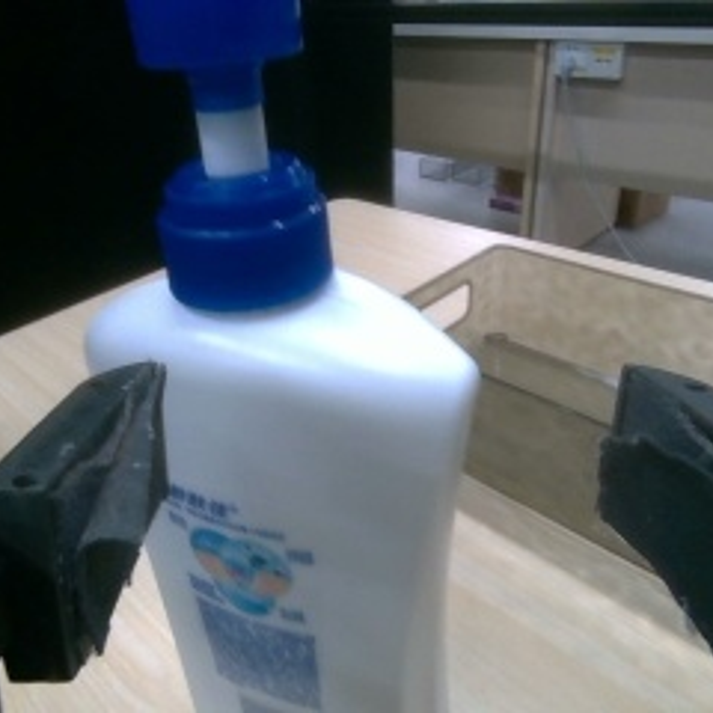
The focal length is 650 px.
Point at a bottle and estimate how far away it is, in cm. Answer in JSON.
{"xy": [319, 387], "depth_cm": 13.0}
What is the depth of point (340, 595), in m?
0.16
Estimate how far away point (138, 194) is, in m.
1.44
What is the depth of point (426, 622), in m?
0.16
